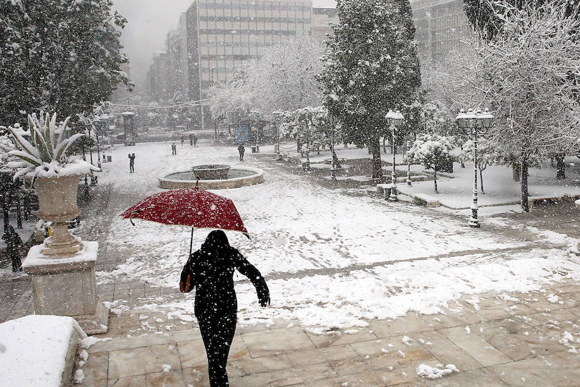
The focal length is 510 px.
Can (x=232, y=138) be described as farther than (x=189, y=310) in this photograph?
Yes

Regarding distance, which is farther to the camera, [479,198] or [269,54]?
[269,54]

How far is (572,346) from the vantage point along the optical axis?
5.40 m

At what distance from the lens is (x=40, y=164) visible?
6961 millimetres

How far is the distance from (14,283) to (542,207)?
1642cm

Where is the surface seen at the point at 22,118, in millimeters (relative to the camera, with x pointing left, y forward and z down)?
(9922, 20291, -2781)

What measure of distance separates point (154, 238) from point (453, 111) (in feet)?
60.2

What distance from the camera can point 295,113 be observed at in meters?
34.5

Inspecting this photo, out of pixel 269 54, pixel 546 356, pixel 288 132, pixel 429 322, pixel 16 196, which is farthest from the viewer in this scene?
pixel 269 54

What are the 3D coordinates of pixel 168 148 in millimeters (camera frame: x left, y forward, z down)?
(11614, 51281, -4337)

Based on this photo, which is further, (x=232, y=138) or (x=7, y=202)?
(x=232, y=138)

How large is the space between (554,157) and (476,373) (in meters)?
21.9

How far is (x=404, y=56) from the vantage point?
81.1ft

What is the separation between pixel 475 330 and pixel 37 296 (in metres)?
5.49

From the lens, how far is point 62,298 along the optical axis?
6879 mm

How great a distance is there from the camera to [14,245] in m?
13.3

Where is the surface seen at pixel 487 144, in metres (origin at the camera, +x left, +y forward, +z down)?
(-7.51, 18.92, -1.88)

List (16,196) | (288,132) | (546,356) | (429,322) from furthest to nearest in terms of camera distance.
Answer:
(288,132), (16,196), (429,322), (546,356)

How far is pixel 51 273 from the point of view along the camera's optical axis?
681cm

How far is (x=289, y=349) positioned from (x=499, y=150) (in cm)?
1525

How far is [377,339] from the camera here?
19.5 feet

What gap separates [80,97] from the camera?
23044mm

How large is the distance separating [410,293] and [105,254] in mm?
9059
